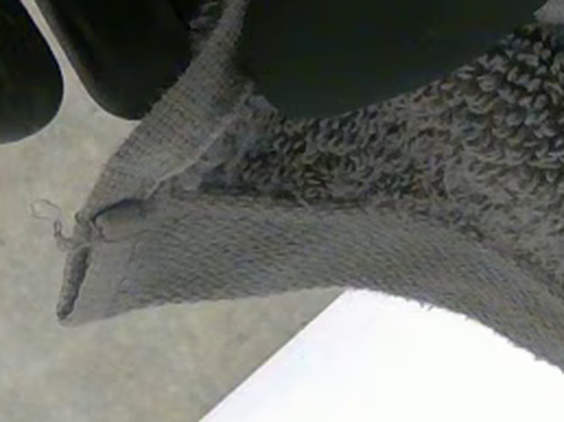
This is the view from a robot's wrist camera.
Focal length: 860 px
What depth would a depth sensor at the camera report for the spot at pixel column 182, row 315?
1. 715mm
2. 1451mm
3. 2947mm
1
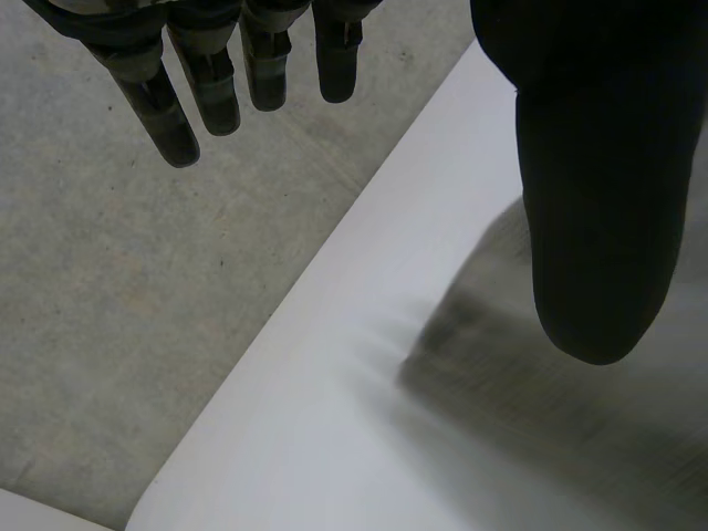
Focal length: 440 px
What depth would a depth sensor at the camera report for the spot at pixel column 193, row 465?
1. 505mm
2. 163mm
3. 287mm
1
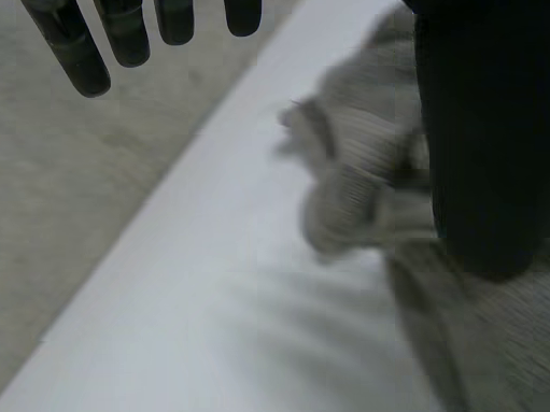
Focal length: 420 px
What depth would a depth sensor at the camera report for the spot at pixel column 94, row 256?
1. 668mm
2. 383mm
1
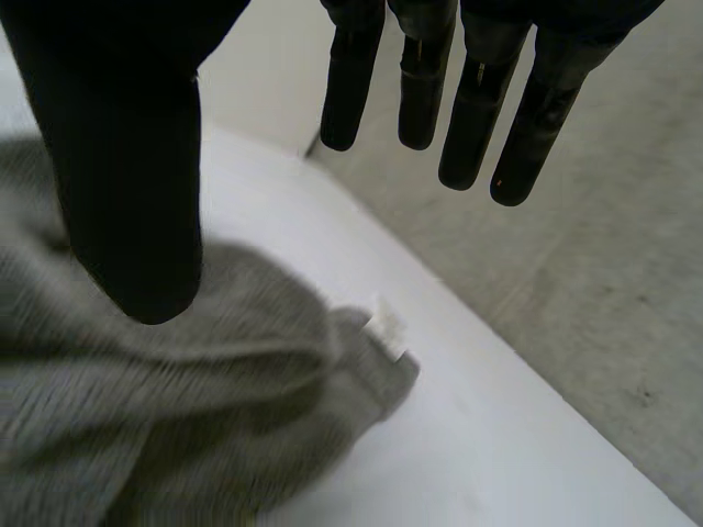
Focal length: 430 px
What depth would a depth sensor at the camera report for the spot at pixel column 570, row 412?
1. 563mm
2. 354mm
1
